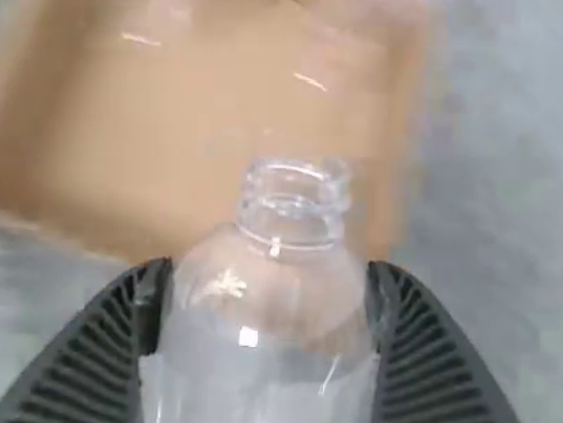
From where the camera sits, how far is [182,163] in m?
0.32

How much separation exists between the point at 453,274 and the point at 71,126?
0.705 ft

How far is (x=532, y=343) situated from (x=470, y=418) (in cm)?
27.4

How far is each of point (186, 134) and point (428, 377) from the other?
0.24 m

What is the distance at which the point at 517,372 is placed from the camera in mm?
333

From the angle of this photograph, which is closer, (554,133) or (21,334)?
(21,334)

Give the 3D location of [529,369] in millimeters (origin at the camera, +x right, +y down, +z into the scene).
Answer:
(135, 85, 335)

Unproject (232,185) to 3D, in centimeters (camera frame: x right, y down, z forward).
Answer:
(-2.5, -1.4, 31.6)

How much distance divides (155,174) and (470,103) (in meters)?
0.19

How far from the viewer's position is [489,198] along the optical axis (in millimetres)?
352

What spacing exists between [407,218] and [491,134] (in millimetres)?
78

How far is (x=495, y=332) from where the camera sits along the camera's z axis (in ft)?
1.10

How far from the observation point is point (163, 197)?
31.0cm

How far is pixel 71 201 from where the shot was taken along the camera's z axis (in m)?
0.30

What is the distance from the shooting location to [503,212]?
353mm

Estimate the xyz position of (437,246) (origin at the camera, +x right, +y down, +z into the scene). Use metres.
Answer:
(0.085, 0.019, 0.335)

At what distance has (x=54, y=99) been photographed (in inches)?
11.98

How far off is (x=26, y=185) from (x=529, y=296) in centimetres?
27.2

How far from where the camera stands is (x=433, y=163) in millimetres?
349
